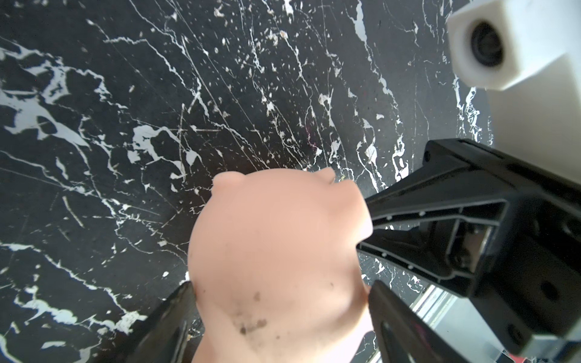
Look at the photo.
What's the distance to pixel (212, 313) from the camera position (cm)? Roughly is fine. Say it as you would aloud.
nine centimetres
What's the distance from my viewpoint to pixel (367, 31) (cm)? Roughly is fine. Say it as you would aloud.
eighteen centimetres
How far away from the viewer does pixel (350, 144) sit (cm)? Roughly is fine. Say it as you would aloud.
twenty centimetres
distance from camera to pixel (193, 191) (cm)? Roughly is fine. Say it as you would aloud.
fifteen centimetres
